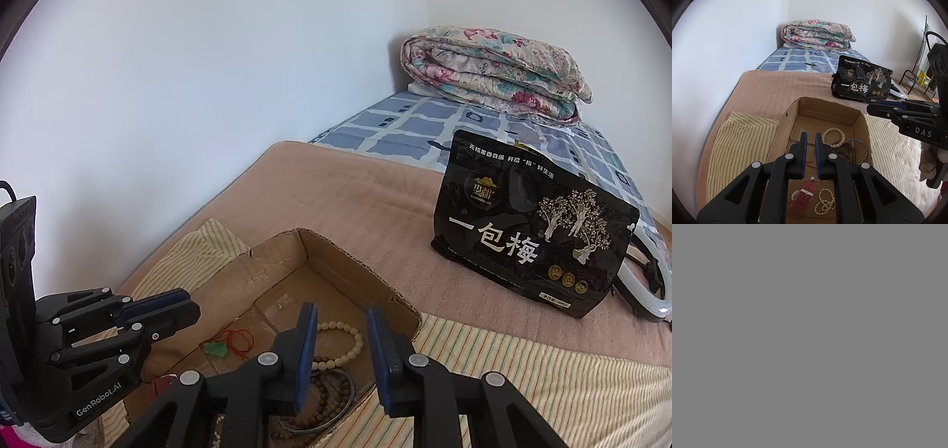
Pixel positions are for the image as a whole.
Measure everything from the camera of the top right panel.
If I'm looking through this camera, how far away is the point at 779,57? Roughly is fine.
0.69 meters
between the glossy black pouch at 862,83 and the cardboard box at 827,110 which is further from camera
the glossy black pouch
Let me know the depth of the striped cloth at 737,145. Roughly is fine.
0.20 meters
What is the distance between the camera and the bed at 775,89? Roughly is fine.
0.37 meters
farther from camera: the point at 761,82 or the red textured watch strap at 803,196?
the point at 761,82
